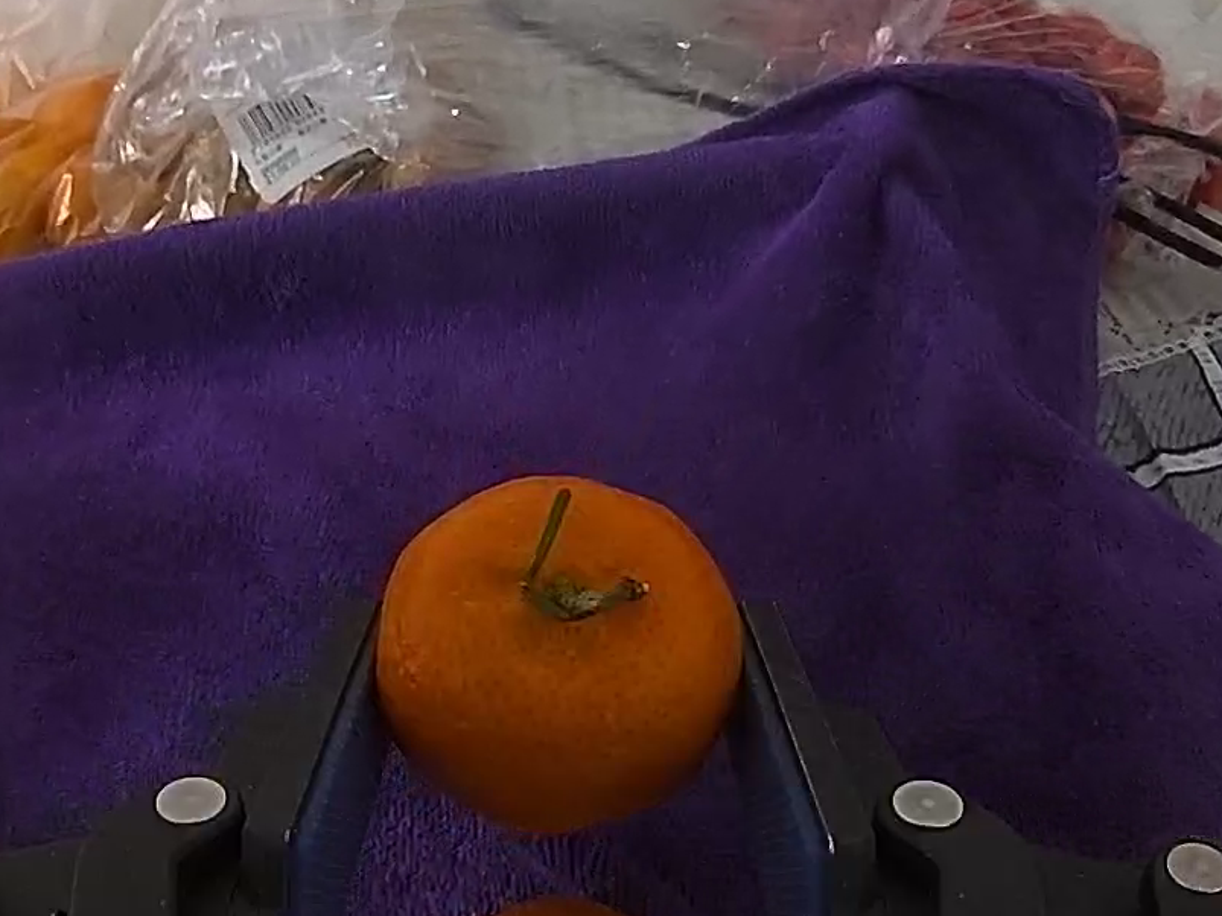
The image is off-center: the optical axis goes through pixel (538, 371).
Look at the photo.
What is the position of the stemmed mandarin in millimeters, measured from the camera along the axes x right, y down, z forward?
[0, 28, 96]
